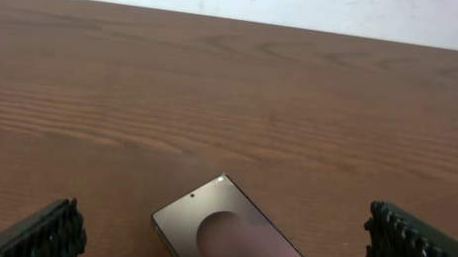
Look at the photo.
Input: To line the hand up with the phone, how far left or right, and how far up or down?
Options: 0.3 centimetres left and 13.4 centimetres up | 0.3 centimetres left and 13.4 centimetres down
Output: 0.3 centimetres left and 13.4 centimetres down
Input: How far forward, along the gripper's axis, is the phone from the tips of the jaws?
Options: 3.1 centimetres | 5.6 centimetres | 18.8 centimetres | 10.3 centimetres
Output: 10.3 centimetres
